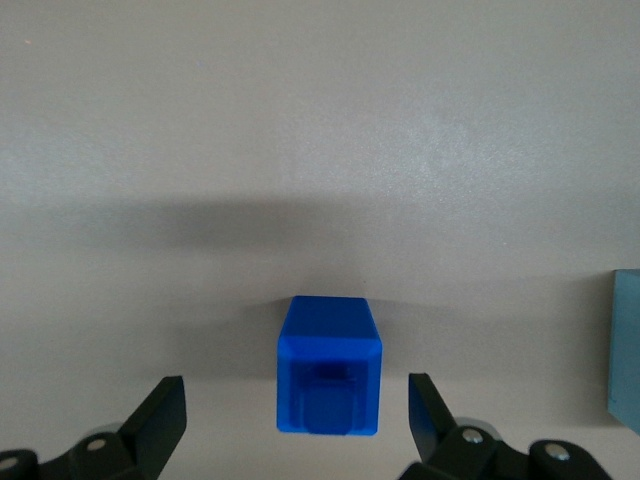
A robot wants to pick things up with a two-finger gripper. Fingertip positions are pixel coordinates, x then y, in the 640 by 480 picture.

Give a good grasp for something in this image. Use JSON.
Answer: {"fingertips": [[258, 365], [399, 367]]}

